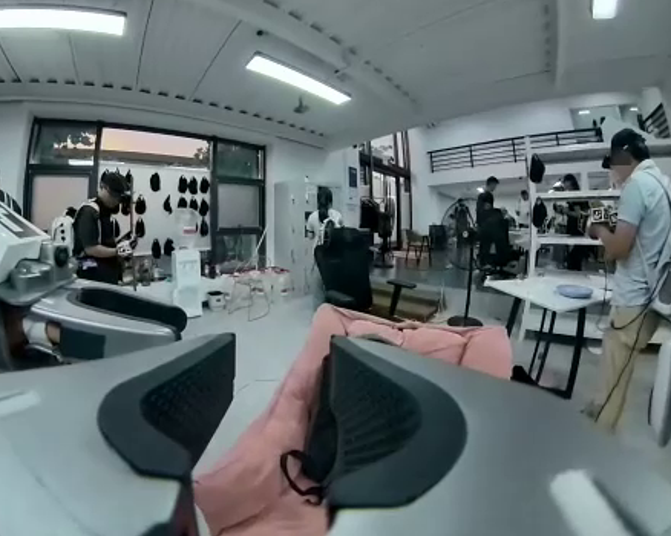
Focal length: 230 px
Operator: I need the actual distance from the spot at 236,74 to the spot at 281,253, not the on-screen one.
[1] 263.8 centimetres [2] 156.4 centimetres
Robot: 1
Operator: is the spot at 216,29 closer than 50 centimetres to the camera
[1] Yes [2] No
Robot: 2
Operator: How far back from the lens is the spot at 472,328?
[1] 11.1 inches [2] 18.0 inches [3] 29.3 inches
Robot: 3
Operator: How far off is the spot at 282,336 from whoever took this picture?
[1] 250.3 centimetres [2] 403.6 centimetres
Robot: 1
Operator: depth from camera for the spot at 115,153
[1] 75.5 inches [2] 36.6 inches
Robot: 1
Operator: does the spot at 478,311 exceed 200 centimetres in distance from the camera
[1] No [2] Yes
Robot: 2
